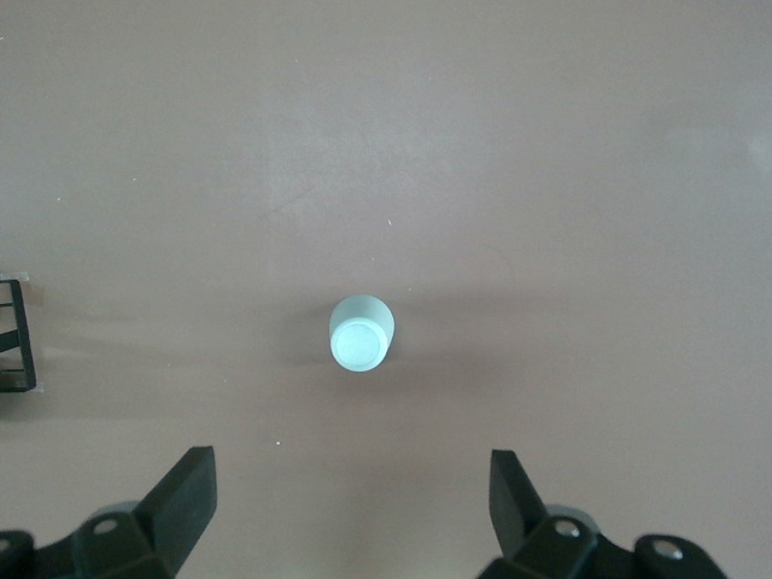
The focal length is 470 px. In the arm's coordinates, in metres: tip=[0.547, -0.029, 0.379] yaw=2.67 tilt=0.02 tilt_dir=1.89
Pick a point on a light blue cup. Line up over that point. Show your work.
Light blue cup: pixel (360, 320)
Going straight down, the gripper lands at: (372, 306)
Error right in the image: about -0.011 m
Error up in the image: about -0.007 m
Image right, in the arm's axes = (cos(yaw), sin(yaw)) = (cos(2.67), sin(2.67)) = (-0.891, 0.454)
Image up, in the arm's axes = (-sin(yaw), cos(yaw)) = (-0.454, -0.891)
Move = error right * image right + error up * image up = -0.011 * (-0.891, 0.454) + (-0.007) * (-0.454, -0.891) = (0.013, 0.001) m
Goal = tip + move = (0.547, -0.029) + (0.013, 0.001) = (0.560, -0.028) m
Length of the move = sqrt(0.013^2 + 0.001^2) = 0.013 m
Already lined up (within 0.02 m)? 0.013 < 0.02, so yes
